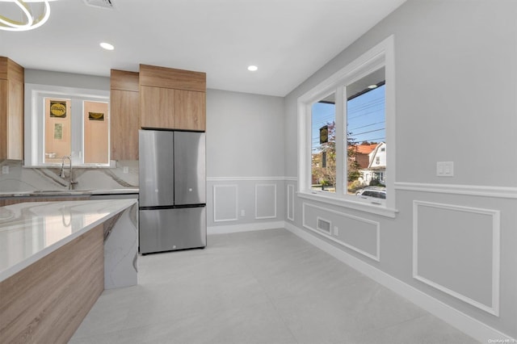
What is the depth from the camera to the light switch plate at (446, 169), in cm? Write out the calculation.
Edges: (436, 169), (453, 169)
True size across the view ~ 13.4 cm
Size in the image = 453 - 436 = 17 px
Focal length ~ 230 px
Depth = focal length * true size / size in the image = 230 * 13.4 / 17 = 181.3 cm
